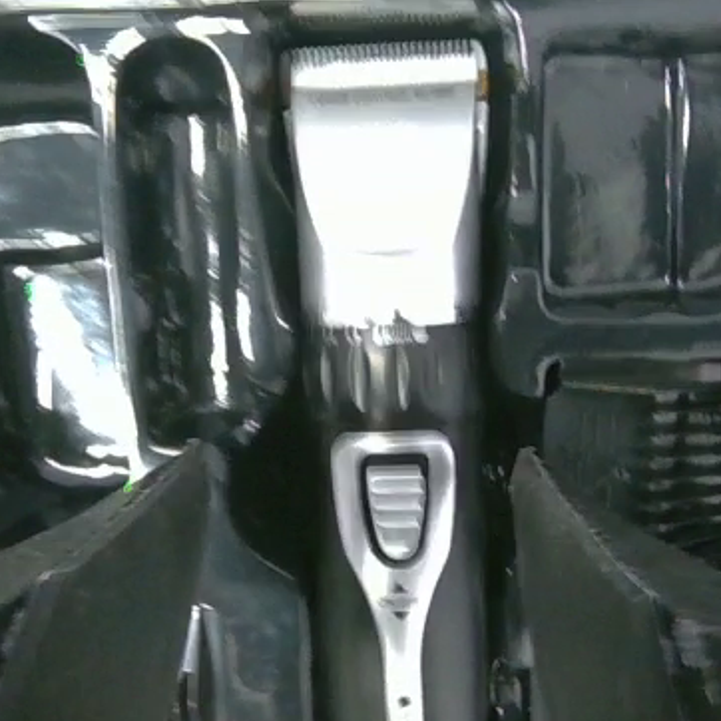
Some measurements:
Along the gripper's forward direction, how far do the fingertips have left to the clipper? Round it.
The axial distance from the jaws to the clipper is 6 cm.
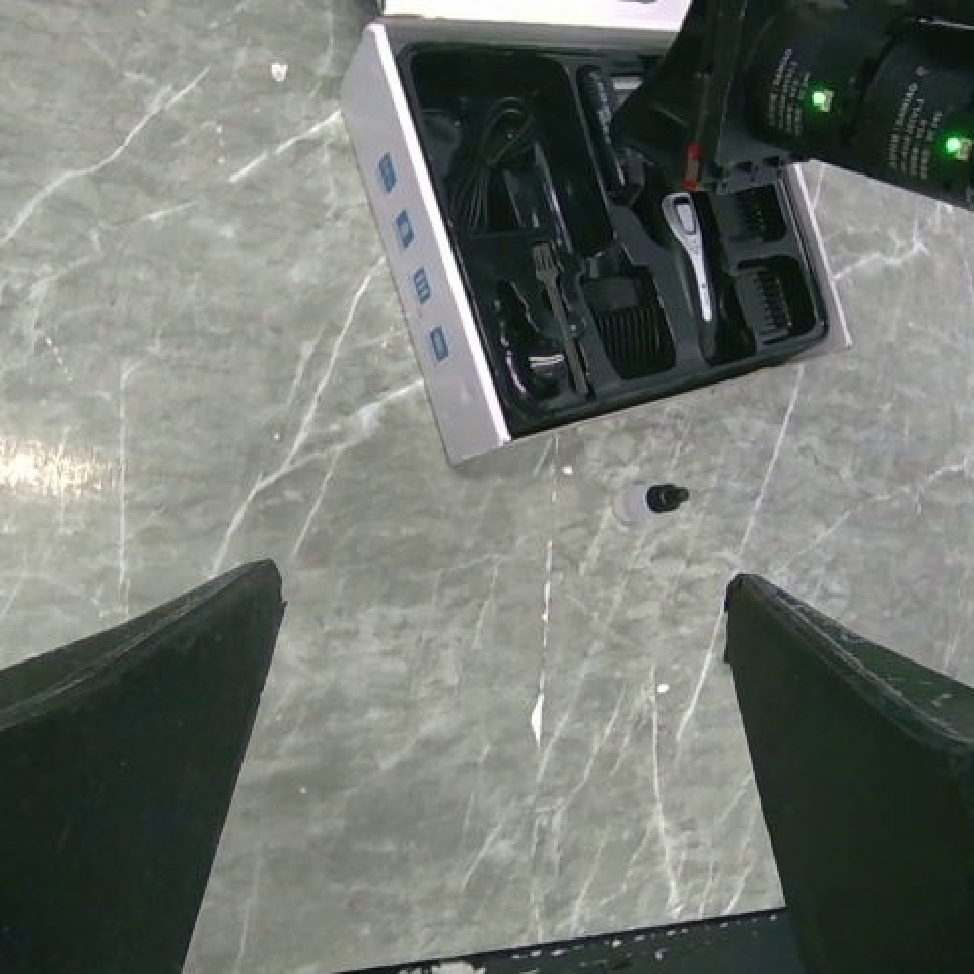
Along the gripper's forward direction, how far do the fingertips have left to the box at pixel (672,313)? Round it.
The axial distance from the jaws to the box at pixel (672,313) is 28 cm.
